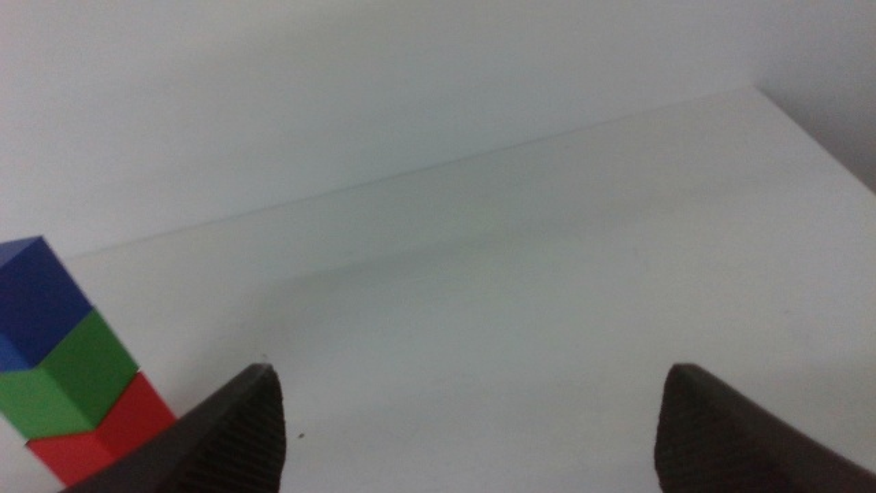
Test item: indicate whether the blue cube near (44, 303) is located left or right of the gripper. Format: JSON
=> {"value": "left"}
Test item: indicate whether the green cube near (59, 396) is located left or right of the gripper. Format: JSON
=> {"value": "left"}
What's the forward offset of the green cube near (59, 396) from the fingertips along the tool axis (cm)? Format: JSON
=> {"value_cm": 17.9}
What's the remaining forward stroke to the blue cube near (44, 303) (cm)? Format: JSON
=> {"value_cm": 19.4}
